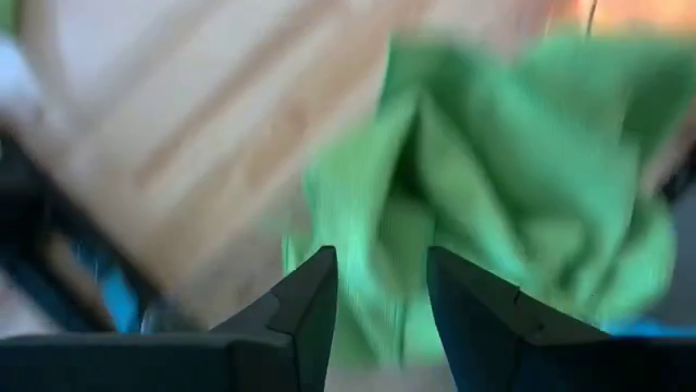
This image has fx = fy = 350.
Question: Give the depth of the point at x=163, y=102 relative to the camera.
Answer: approx. 30.0 cm

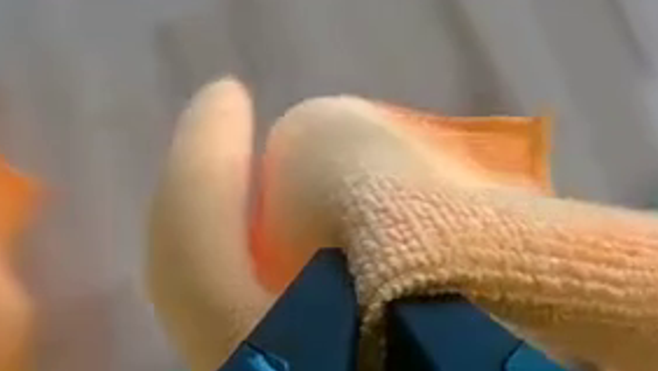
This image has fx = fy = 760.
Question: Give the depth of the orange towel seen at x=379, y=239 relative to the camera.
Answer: approx. 9.7 cm

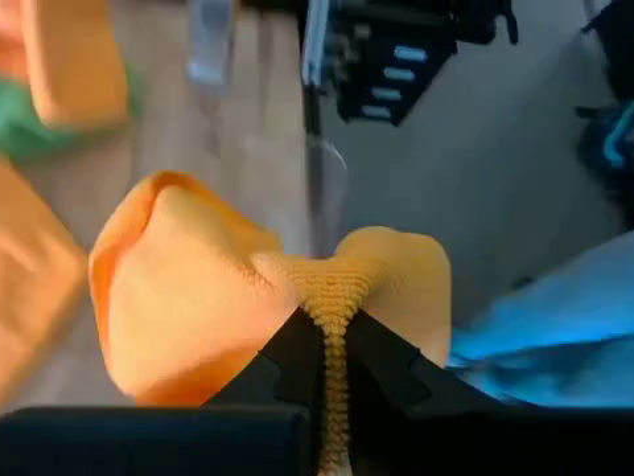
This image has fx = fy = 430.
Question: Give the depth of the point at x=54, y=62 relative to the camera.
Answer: approx. 35.2 cm

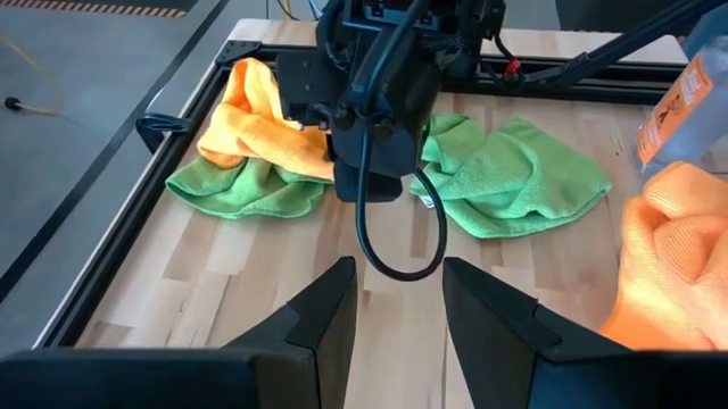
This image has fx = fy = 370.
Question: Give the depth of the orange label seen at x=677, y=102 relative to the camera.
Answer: approx. 40.0 cm

